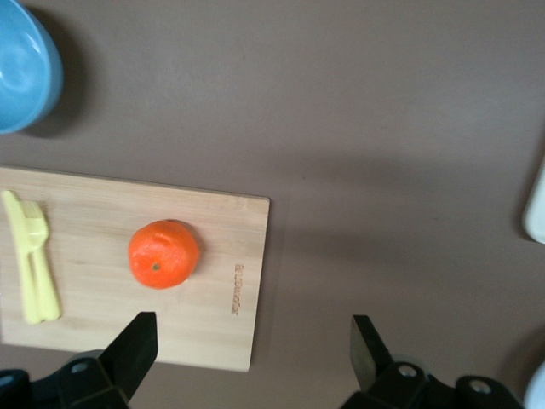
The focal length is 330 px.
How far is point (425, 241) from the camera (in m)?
0.41
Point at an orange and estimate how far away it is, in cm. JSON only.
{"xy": [163, 249], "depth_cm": 34.3}
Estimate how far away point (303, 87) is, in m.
0.36
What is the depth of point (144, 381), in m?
0.46
